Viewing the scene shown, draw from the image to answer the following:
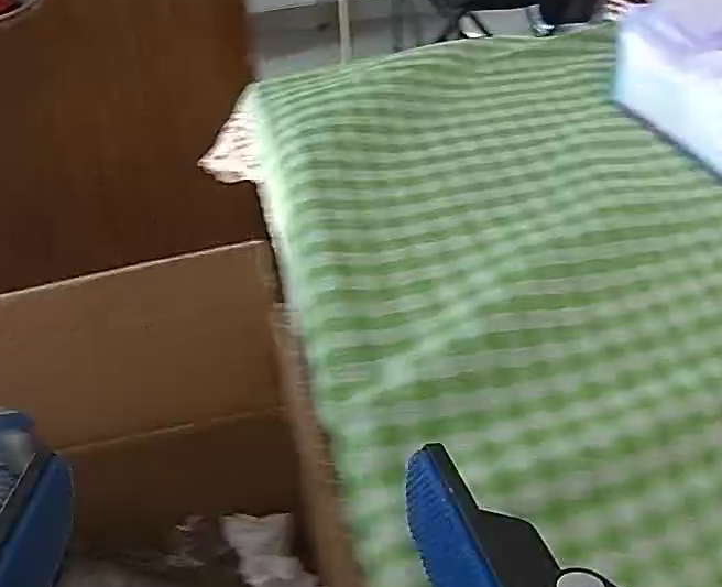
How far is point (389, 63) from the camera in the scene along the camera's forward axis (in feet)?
1.260

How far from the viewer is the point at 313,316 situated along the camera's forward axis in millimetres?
246

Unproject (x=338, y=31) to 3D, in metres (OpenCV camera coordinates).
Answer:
(-0.054, -0.856, 2.112)

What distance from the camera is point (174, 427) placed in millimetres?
305

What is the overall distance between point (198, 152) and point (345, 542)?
0.359m

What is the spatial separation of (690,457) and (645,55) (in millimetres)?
215

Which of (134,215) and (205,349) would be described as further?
(134,215)

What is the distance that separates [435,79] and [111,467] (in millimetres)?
272

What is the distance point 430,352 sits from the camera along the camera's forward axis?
0.229 m

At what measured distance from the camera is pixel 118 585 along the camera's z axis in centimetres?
28.0

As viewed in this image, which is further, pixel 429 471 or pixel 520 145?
pixel 520 145

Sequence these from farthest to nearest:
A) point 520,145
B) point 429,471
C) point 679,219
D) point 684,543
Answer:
point 520,145 > point 679,219 > point 684,543 > point 429,471

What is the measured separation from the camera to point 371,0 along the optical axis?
205.4 centimetres

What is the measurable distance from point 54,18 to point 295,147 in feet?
0.777

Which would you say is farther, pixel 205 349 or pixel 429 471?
pixel 205 349

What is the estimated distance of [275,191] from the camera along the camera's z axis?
30.8 centimetres

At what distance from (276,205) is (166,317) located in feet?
0.233

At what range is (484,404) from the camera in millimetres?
215

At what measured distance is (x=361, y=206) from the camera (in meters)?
0.288

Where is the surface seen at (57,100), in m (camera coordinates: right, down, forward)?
(-0.215, -0.140, 0.439)

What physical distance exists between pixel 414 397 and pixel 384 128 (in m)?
0.165

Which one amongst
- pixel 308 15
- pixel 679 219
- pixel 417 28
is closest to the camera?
pixel 679 219

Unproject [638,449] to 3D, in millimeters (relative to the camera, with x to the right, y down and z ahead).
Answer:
(90, 49, 199)
